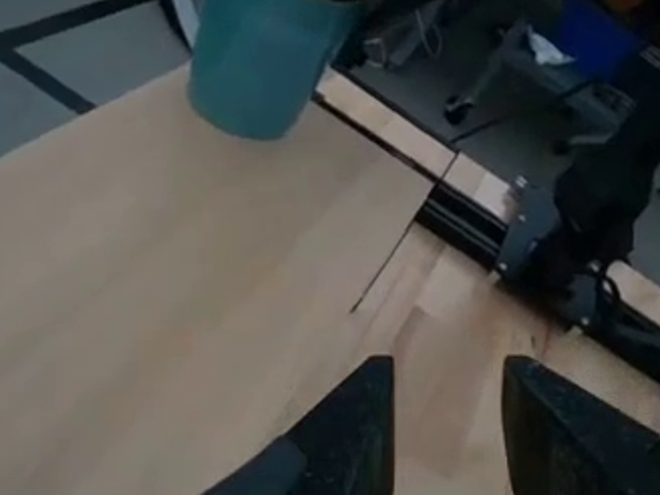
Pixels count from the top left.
Prompt: How far does the spot at (39, 67) lie from the point of view of this shot?
Response: Approx. 1972 millimeters

Prompt: What's the distance from my viewpoint to the spot at (322, 413)?
Response: Approx. 82 millimeters

Prompt: Of the spot at (143, 17) and the spot at (151, 322), which is a longer way from the camera?
Response: The spot at (143, 17)

Prompt: depth from camera for the spot at (628, 280)
Response: Approx. 802 millimeters

Prompt: Estimate the camera's range to the spot at (483, 331).
Response: Approx. 636 millimeters

Prompt: For this image, is the spot at (272, 57) less than 970 millimeters away from the camera? True or false?
Response: True

Prompt: Estimate the true distance between the spot at (143, 17) and the spot at (483, 331).
Response: Approx. 2092 millimeters

